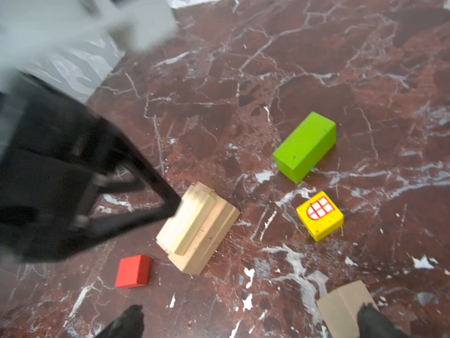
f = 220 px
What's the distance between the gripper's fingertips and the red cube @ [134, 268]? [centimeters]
19.5 cm
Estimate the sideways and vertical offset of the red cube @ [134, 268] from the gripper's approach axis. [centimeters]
12.5 cm left, then 9.2 cm down
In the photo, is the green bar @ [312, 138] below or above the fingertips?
above
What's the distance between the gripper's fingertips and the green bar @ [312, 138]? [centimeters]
16.7 cm
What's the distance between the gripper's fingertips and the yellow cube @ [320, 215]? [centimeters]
11.6 cm
